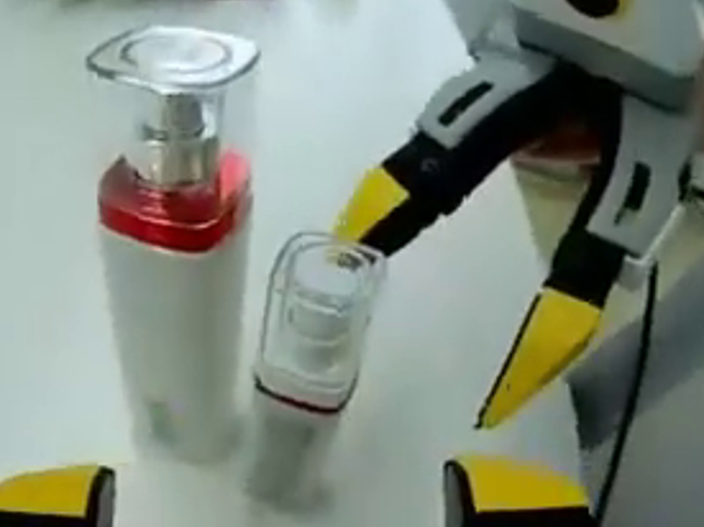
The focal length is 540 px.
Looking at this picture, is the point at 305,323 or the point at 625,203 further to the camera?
the point at 625,203

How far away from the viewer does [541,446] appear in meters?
0.255

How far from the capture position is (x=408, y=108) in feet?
1.800

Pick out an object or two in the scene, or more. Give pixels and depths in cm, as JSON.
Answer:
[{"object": "tall bottle", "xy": [172, 259], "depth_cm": 13.9}, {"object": "small bottle", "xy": [308, 374], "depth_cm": 14.4}]

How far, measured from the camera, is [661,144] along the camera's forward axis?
0.553 feet

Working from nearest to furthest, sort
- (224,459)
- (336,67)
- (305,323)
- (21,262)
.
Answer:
(305,323)
(224,459)
(21,262)
(336,67)

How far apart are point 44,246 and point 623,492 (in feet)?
1.175

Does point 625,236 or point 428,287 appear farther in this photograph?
point 428,287

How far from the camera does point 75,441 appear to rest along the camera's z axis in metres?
0.206

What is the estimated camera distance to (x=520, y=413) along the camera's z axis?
0.889ft

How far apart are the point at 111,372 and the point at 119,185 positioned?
0.140m

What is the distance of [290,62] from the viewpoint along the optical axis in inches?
23.52

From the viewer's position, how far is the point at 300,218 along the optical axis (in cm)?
36.5

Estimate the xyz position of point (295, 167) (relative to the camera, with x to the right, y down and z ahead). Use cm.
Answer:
(-4.3, -7.4, 41.5)

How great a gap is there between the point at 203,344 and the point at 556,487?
0.114 metres

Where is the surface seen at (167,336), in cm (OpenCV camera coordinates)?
(-5.6, 2.3, 15.9)

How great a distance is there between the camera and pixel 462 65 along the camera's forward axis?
28.04 inches
